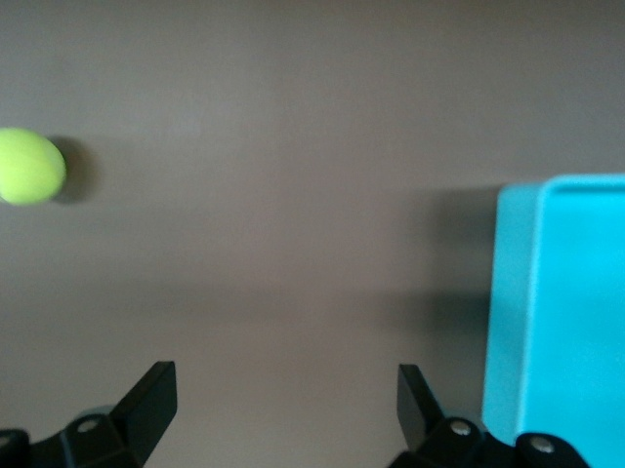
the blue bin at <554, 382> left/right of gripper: right
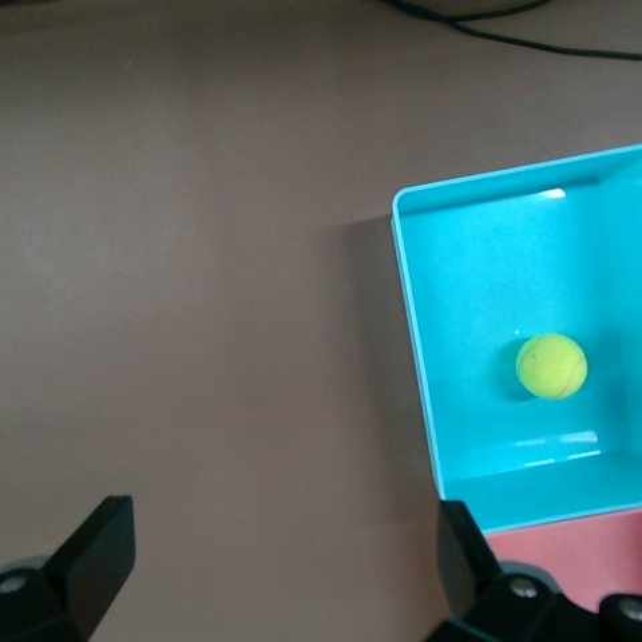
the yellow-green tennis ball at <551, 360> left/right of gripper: right
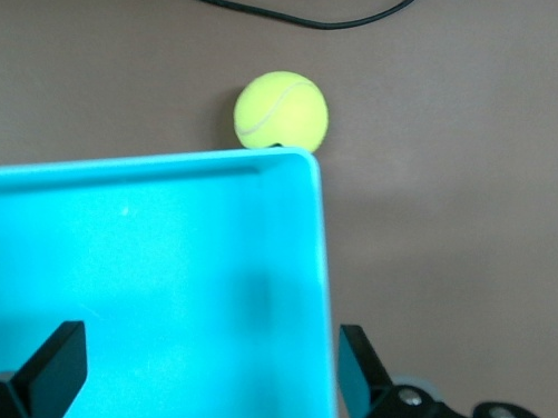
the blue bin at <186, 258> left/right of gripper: left
